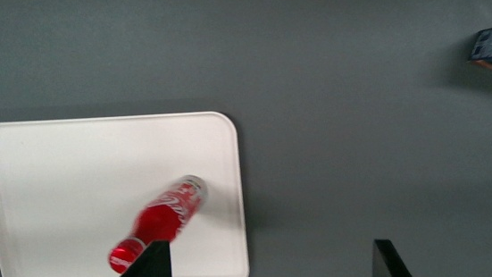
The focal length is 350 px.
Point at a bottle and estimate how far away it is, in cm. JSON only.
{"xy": [159, 222], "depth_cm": 36.4}
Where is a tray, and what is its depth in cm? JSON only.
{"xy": [78, 179], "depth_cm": 49.5}
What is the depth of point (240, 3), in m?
0.45
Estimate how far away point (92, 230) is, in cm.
50.7
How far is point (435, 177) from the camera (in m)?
0.48
